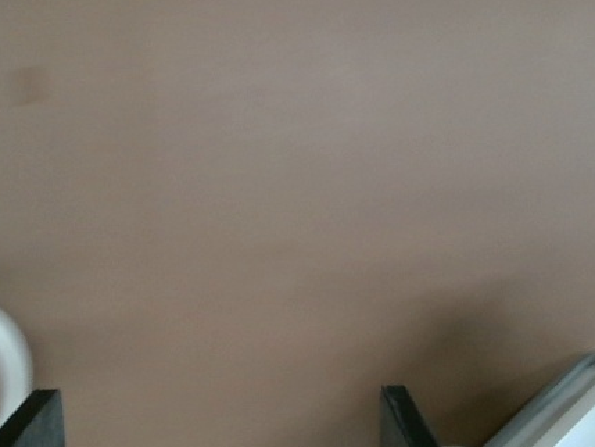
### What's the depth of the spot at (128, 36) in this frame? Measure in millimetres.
It's 444 millimetres away.

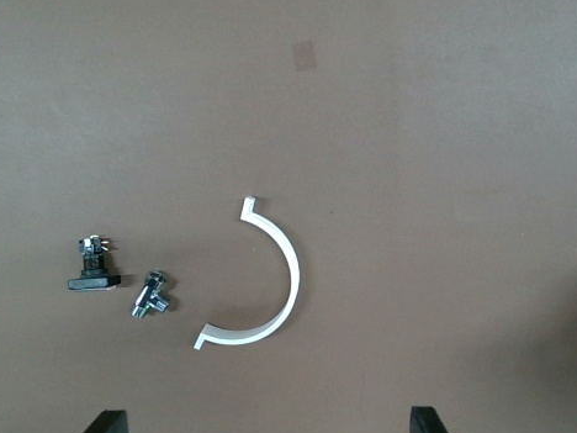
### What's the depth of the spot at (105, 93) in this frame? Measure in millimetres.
It's 553 millimetres away.

